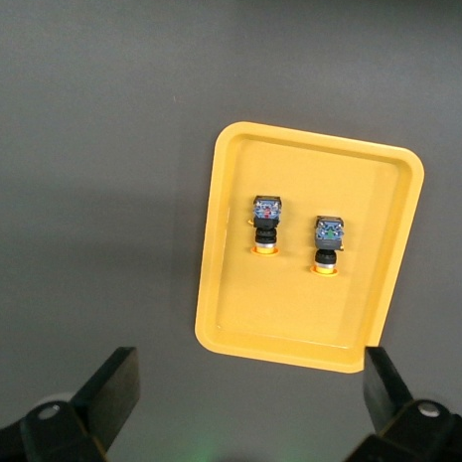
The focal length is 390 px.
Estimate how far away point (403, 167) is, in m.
0.484
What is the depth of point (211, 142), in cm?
50.5
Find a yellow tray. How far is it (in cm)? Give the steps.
Position in the image: (264, 308)
Opposite edges: (205, 233), (399, 264)
Apparent size = sqrt((399 - 205)^2 + (264 - 233)^2) = 196 px
Physical size: about 26.1 cm
Distance = focal length * physical size / apparent size = 390 * 26.1 / 196 = 51.9 cm
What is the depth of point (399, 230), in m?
0.496
